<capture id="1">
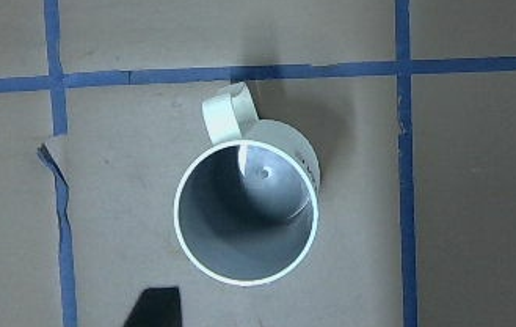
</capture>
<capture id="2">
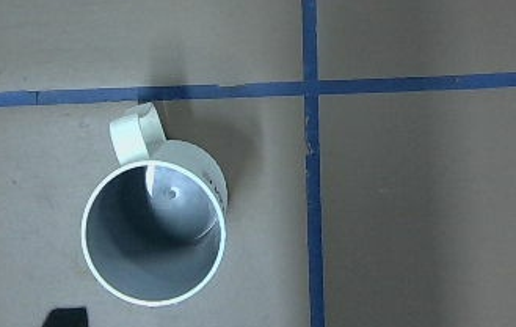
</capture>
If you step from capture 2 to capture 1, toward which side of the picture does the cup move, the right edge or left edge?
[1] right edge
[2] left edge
1
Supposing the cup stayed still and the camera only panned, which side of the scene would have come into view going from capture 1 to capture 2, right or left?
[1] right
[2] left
1
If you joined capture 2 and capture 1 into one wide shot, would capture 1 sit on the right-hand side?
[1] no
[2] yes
1
